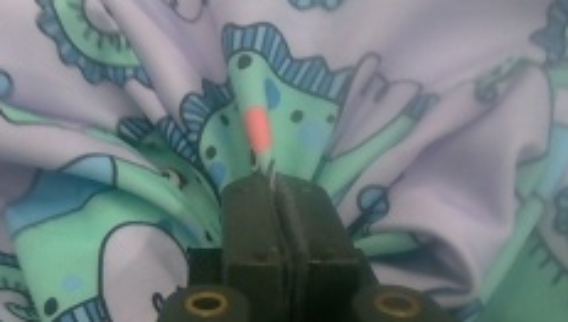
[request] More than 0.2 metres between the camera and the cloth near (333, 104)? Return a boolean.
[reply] False
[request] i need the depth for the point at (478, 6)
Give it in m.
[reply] 0.15
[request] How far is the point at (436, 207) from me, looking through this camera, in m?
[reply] 0.11
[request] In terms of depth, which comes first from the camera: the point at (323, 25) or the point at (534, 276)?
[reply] point at (534, 276)
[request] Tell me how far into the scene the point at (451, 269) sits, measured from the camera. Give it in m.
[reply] 0.11
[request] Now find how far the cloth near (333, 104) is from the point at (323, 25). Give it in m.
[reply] 0.02
